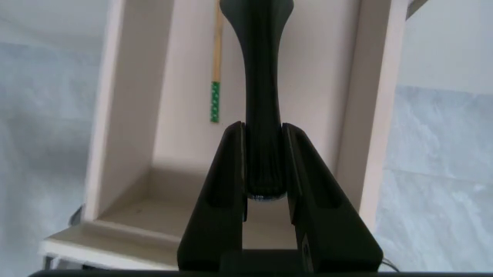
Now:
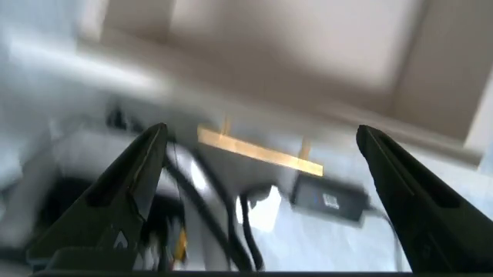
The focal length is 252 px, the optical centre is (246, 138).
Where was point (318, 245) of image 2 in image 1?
out of view
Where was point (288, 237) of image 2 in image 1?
out of view
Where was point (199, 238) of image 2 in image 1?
out of view
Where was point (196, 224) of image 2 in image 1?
out of view
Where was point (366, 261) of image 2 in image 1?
out of view
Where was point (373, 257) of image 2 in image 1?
out of view
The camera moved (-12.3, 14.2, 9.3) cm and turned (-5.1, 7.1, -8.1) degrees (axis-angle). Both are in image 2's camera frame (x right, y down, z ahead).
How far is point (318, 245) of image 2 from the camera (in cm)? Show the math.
In image 1: out of view, so can't triangulate
Estimated depth ≈ 82.4 cm
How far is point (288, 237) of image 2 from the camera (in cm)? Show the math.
In image 1: out of view, so can't triangulate
Estimated depth ≈ 82.2 cm
